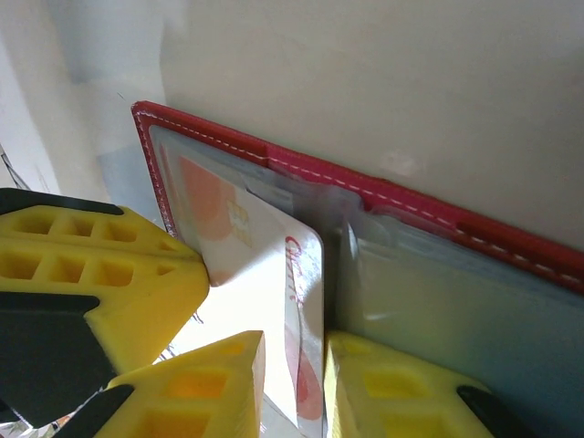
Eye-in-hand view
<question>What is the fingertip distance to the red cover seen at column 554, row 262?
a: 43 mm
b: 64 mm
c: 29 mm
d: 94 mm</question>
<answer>b</answer>
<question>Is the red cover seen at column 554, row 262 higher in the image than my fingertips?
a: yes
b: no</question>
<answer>a</answer>
